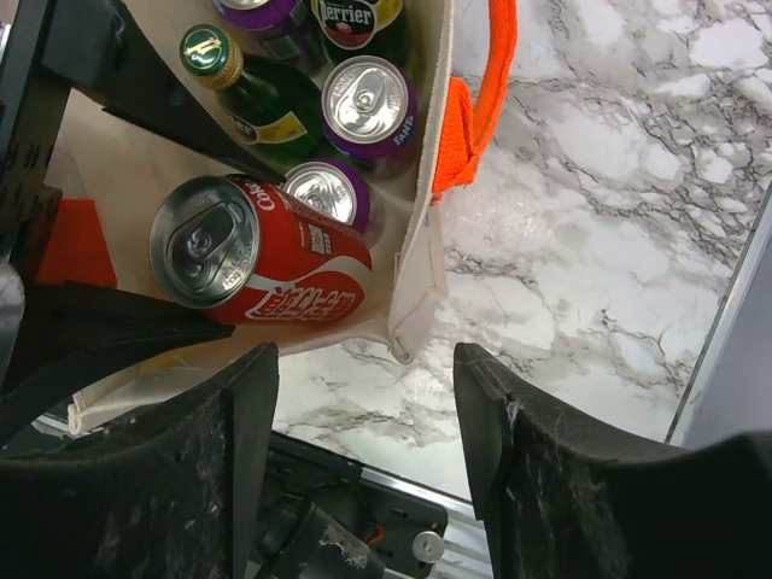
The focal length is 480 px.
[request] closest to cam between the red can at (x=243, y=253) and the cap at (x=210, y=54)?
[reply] the red can
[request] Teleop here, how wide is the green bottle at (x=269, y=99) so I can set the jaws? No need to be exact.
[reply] 47 millimeters
